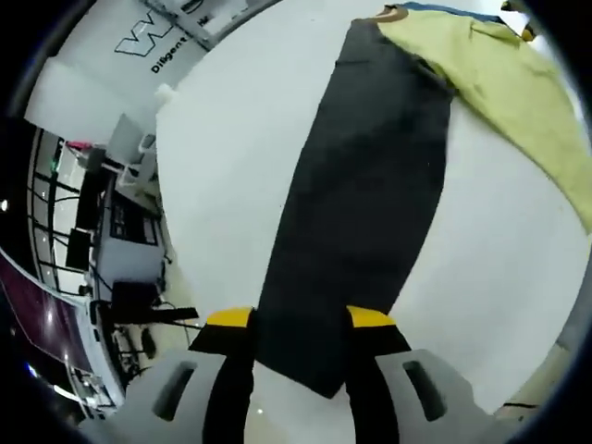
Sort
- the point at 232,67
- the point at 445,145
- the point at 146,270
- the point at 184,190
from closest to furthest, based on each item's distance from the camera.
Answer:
1. the point at 445,145
2. the point at 184,190
3. the point at 232,67
4. the point at 146,270

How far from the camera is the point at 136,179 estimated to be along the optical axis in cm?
142.6

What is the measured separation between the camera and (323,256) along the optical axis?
0.469ft

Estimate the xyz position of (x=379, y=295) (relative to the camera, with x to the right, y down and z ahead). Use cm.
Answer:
(5.4, 5.0, 11.9)

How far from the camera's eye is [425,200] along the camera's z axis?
115mm

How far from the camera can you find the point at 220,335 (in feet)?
0.245

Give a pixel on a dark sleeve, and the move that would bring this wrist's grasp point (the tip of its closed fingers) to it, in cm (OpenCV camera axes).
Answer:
(370, 186), offset (5.3, -7.6, 0.9)

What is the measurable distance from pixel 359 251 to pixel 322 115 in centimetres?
13.1

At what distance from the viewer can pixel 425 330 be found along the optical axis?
98 mm

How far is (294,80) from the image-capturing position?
0.690 ft

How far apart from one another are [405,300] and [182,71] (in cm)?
270.8

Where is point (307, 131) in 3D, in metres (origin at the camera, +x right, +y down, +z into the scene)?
(0.008, -0.088, 0.179)

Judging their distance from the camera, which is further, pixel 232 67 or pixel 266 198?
pixel 232 67

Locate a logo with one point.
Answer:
[148, 51]

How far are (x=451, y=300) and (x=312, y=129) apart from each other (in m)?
0.185

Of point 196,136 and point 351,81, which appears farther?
point 196,136

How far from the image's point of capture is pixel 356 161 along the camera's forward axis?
0.143 meters

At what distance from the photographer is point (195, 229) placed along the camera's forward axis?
0.749ft

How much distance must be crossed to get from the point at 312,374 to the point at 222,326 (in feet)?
0.306
